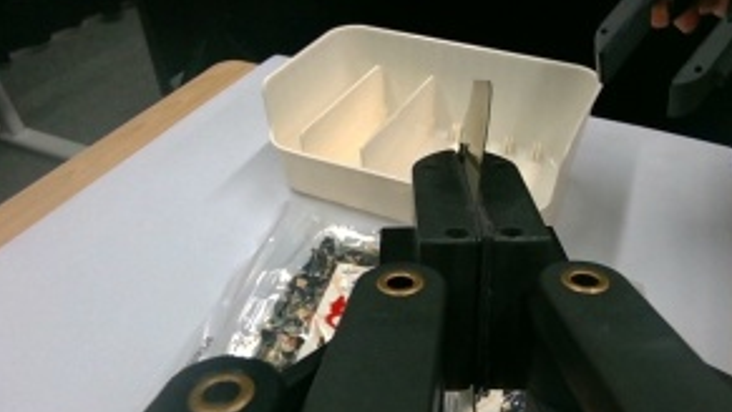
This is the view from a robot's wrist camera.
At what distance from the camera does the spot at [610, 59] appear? 240 millimeters.
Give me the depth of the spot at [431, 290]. 75 millimeters.
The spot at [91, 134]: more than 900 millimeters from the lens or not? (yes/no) Yes.
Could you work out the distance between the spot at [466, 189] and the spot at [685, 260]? 349 millimeters.
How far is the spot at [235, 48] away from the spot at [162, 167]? 1032 millimeters.
